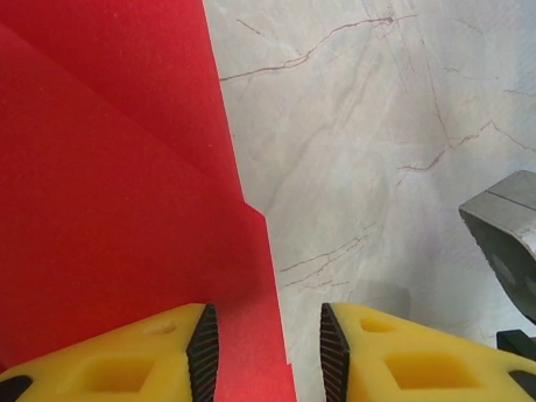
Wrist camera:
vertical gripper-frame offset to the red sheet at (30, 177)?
3.8 cm up
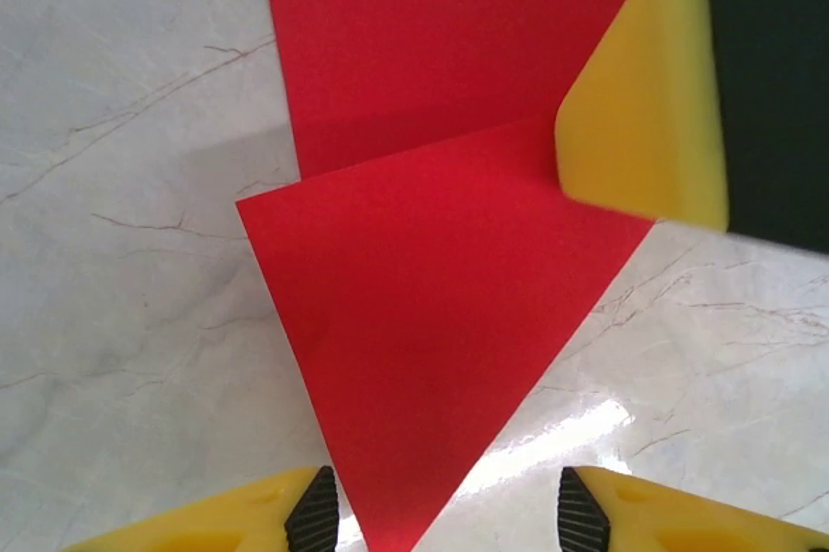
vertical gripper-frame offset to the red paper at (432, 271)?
2.0 cm up
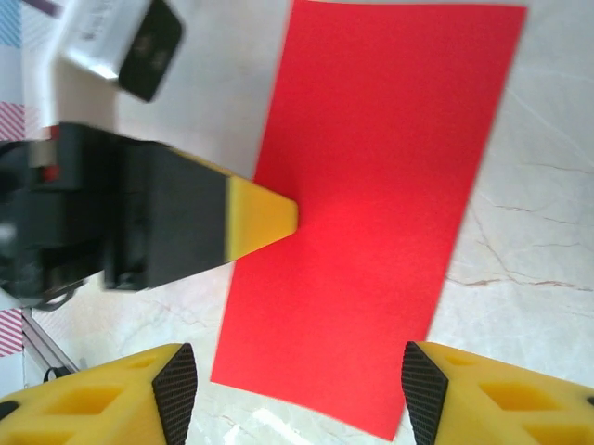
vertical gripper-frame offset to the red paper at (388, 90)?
5.4 cm up
